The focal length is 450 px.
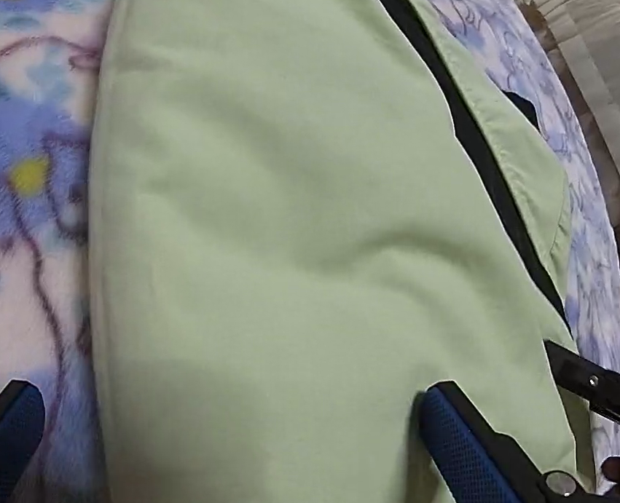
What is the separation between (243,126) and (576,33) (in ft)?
3.736

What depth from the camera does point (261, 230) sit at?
109mm

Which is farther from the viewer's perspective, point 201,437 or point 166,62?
point 166,62

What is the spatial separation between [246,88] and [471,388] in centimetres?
11.2

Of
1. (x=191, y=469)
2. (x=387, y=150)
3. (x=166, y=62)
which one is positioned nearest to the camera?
(x=191, y=469)

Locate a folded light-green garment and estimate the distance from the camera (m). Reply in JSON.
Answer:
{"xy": [303, 202], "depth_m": 0.115}

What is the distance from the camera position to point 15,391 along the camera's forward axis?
3.33 inches

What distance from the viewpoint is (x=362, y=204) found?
0.399 feet

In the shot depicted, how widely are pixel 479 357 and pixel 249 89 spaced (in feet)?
0.355

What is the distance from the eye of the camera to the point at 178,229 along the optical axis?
100 millimetres

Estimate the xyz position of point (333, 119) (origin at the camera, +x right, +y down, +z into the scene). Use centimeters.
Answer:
(0.7, -3.8, 12.5)

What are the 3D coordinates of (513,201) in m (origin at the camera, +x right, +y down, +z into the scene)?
(0.115, -0.028, 0.234)

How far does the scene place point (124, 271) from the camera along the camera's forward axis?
0.310 ft

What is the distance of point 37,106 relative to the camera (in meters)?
0.126

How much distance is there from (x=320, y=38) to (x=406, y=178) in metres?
0.052

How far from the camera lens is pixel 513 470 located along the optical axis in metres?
0.077

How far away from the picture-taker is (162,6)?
115mm

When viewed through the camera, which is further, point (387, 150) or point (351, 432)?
point (387, 150)
